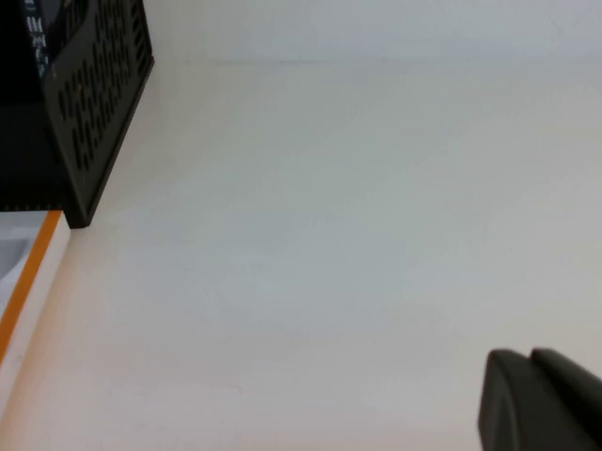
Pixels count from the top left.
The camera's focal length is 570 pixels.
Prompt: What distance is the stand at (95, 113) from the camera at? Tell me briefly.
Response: From where the picture was taken, the stand at (95, 113) is about 400 mm away.

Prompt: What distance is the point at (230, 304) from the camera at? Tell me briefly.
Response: From where the picture was taken, the point at (230, 304) is about 331 mm away.

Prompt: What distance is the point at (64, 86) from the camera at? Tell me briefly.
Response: From where the picture was taken, the point at (64, 86) is about 345 mm away.

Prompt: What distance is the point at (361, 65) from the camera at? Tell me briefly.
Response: From where the picture was taken, the point at (361, 65) is about 578 mm away.

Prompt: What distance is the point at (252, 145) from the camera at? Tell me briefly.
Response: From where the picture was taken, the point at (252, 145) is about 460 mm away.

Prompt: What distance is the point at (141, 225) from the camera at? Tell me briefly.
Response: From where the picture was taken, the point at (141, 225) is about 380 mm away.

